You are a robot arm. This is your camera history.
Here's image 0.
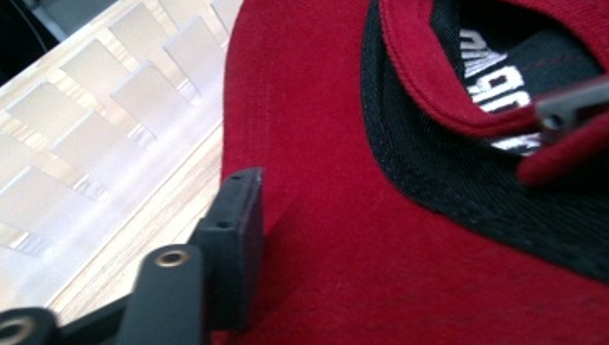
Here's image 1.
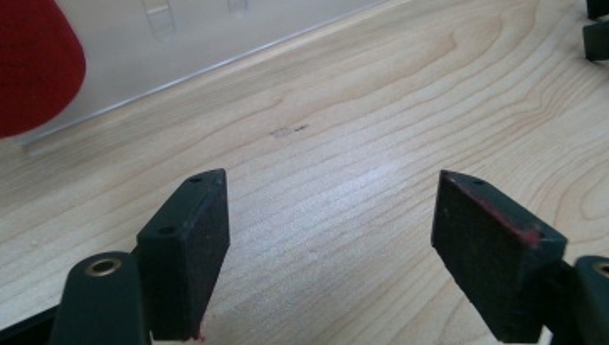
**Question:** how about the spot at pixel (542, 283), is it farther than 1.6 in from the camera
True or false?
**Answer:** true

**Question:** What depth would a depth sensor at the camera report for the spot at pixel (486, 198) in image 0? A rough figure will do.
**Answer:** around 4 in

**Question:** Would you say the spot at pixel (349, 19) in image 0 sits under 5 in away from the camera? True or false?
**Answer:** false

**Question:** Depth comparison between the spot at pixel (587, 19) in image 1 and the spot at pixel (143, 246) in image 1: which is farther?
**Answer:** the spot at pixel (587, 19) in image 1

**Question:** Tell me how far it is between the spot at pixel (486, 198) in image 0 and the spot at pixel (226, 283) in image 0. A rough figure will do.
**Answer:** around 3 in

